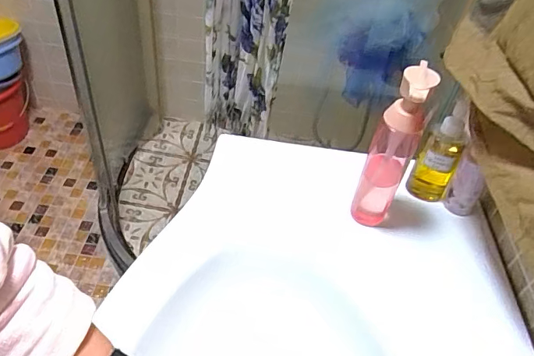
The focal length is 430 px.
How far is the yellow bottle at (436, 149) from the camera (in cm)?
61.5
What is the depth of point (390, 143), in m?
0.515
